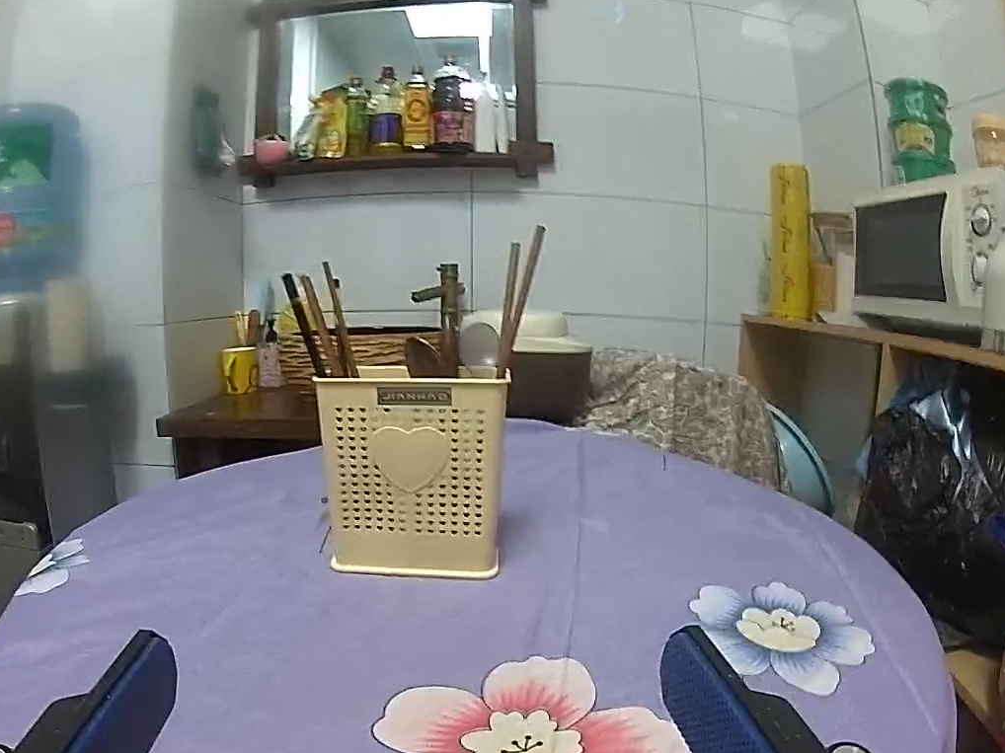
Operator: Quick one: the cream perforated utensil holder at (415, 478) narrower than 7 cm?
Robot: Nope.
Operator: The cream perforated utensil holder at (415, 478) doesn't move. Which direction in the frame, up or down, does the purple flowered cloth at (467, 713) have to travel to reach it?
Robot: Up.
